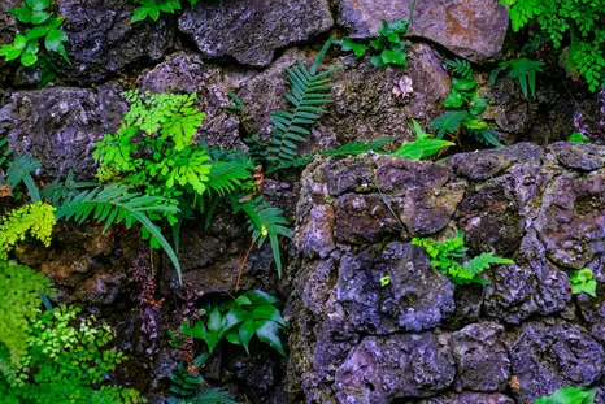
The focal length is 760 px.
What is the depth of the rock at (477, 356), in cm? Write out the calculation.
Edge pixels: (483, 321), (483, 392)
Physical size ≈ 30.0 cm
Size in the image = 392 - 321 = 71 px
Depth = focal length · physical size / size in the image = 760 · 30.0 / 71 = 321.1 cm
